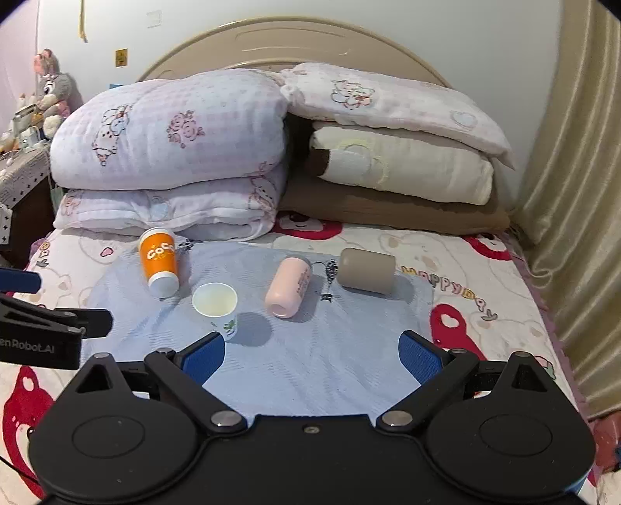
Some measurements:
Which side of the white paper cup at x=214, y=300 do I nudge, left or right, so it ends up farther from the middle of the image?
A) left
B) right
B)
Which half of a non-mirrored copy of this photo contains the white paper cup at x=214, y=300, right or left?
A) right
B) left
B)
